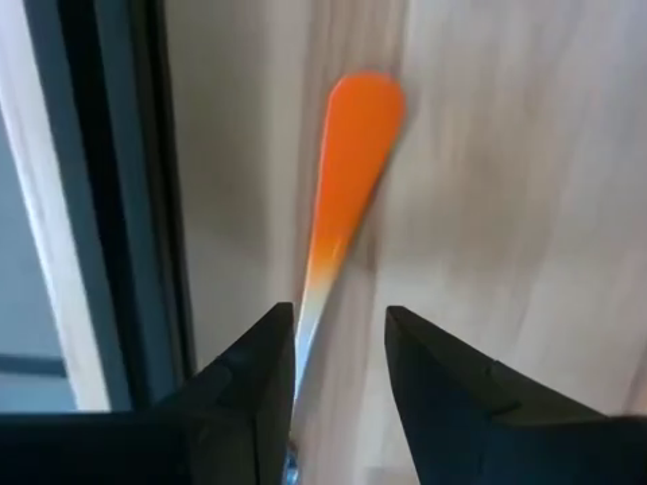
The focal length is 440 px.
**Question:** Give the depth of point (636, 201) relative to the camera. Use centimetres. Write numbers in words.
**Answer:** Eleven centimetres

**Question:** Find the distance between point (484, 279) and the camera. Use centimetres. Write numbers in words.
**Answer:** Twelve centimetres

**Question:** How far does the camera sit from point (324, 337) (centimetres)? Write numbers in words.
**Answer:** Thirteen centimetres

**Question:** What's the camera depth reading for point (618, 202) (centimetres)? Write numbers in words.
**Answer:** Eleven centimetres

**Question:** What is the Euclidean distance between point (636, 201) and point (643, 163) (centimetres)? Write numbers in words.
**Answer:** One centimetre

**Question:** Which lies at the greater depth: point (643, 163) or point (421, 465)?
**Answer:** Point (643, 163)

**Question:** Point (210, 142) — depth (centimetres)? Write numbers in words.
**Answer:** Ten centimetres

